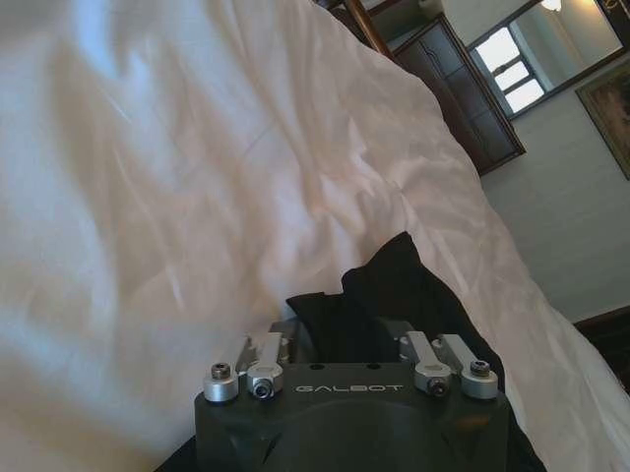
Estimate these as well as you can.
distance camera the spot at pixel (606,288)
Estimated at 316 centimetres.
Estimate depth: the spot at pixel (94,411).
The camera is 13 centimetres from the spot at pixel (94,411).
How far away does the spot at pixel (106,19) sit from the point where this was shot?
It's about 20 centimetres away.
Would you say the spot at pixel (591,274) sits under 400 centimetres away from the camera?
yes
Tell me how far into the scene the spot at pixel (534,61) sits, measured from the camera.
About 292 centimetres from the camera.
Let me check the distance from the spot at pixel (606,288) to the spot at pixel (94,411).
roughly 391 centimetres
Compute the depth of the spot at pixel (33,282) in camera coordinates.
Its depth is about 13 centimetres.
